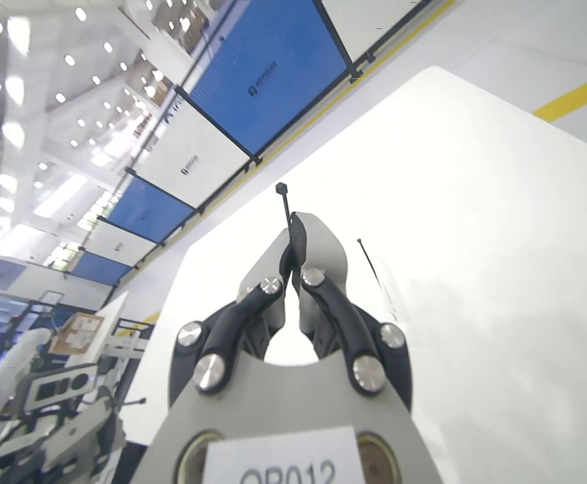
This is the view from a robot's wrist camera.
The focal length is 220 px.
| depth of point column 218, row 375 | 0.055 m |
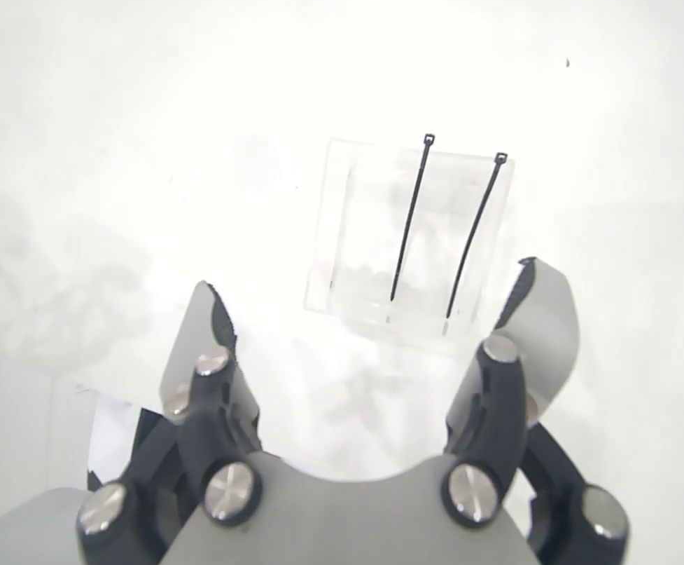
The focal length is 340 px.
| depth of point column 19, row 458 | 1.373 m |
